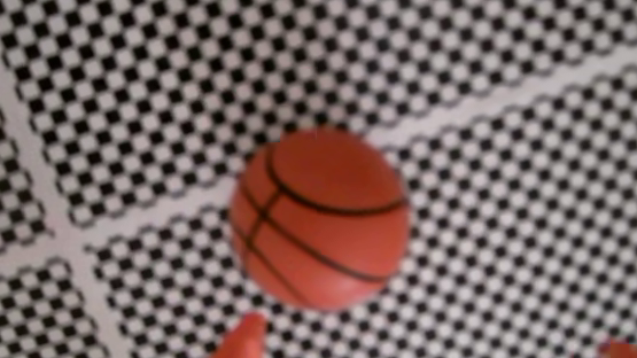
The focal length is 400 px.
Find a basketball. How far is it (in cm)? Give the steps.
Location: (320, 219)
Edge pixels: (319, 129), (319, 308)
Span in the image = 308 − 129 = 179 px
Physical span ≈ 5.2 cm
Distance = focal length × physical span / span in the image = 400 × 5.2 / 179 = 11.6 cm
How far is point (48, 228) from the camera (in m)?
0.166
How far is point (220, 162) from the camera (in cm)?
16.7
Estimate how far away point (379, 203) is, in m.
0.113
